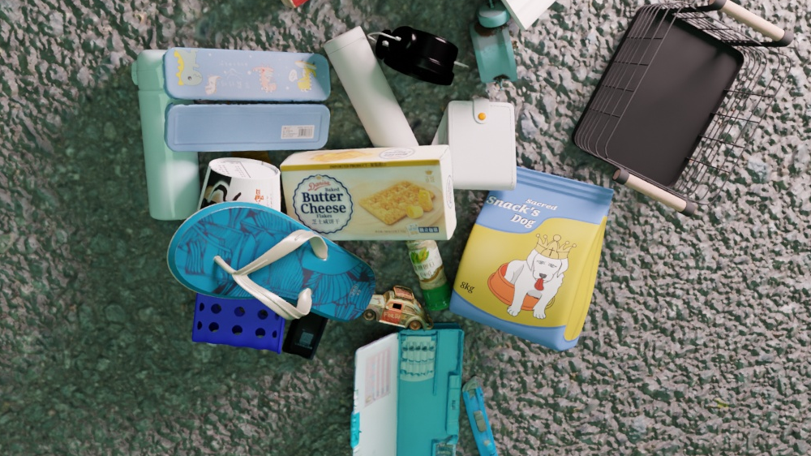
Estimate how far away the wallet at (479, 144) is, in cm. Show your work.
Opposite edges: (475, 98), (475, 189)
Real size across the view ≈ 11.6 cm
Size in the image = 189 - 98 = 91 px
Focal length ≈ 740 px
Depth = focal length · real size / size in the image = 740 · 11.6 / 91 = 94.3 cm
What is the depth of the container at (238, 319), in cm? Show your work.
Opposite edges: (193, 316), (285, 328)
Real size across the view ≈ 12.0 cm
Size in the image = √((285 - 193)² + (328 - 316)²) = 93 px
Depth = focal length · real size / size in the image = 740 · 12.0 / 93 = 95.5 cm
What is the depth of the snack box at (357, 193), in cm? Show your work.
Opposite edges: (284, 198), (454, 192)
Real size across the view ≈ 21.2 cm
Size in the image = √((454 - 284)² + (198 - 192)²) = 170 px
Depth = focal length · real size / size in the image = 740 · 21.2 / 170 = 92.3 cm
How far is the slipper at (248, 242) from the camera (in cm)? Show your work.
Opposite edges: (173, 234), (374, 288)
Real size across the view ≈ 24.5 cm
Size in the image = √((374 - 173)² + (288 - 234)²) = 208 px
Depth = focal length · real size / size in the image = 740 · 24.5 / 208 = 87.2 cm
